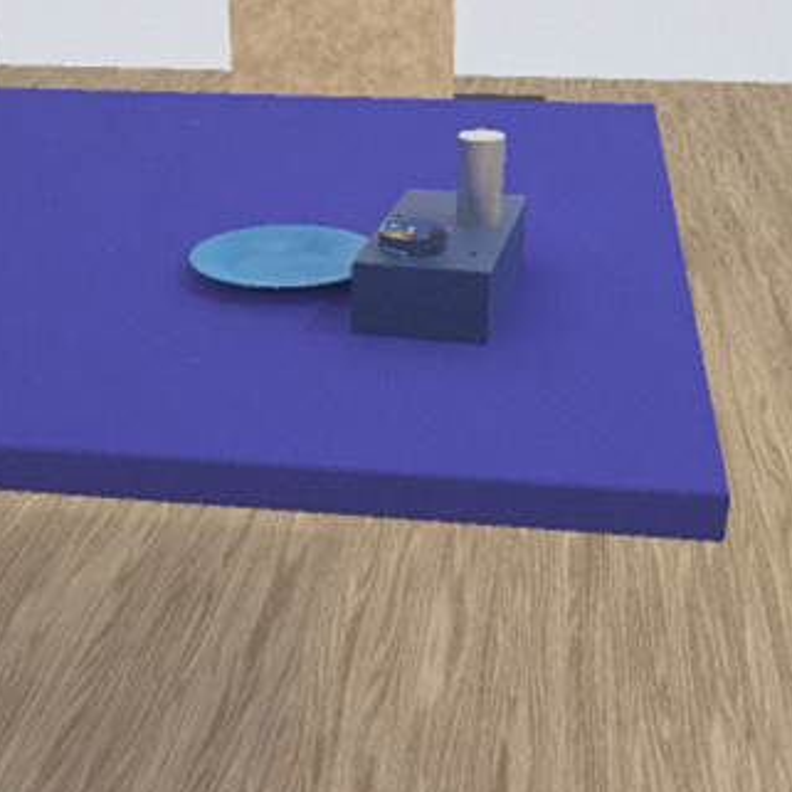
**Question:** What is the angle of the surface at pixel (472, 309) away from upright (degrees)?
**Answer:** About 0°.

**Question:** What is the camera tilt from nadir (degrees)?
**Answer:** About 66°.

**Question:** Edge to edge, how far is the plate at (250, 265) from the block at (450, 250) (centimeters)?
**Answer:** About 0.6cm.

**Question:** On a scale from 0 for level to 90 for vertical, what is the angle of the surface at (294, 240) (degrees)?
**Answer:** About 18°.

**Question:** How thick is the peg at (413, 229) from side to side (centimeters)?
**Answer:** About 4.5cm.

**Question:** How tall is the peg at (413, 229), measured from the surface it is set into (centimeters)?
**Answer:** About 1.2cm.

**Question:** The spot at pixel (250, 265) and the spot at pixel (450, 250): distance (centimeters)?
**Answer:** About 18.2cm.

